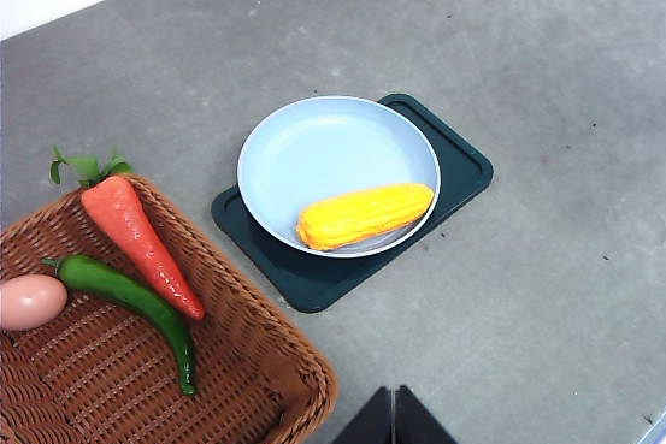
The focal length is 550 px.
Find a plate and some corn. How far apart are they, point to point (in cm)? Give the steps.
Plate: pixel (319, 148), depth ≈ 60.1 cm
Corn: pixel (341, 220), depth ≈ 51.0 cm
Offset across the image ≈ 9.4 cm
Depth offset = 60.1 − 51.0 = 9.1 cm
Total distance = √(offset across the image² + depth offset²) = √(9.4² + 9.1²) = 13.1 cm
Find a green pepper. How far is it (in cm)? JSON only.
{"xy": [81, 272], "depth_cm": 45.5}
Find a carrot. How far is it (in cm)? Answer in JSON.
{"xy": [111, 202], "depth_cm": 45.4}
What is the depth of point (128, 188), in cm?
46.5
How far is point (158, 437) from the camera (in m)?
0.42
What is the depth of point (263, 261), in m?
0.52
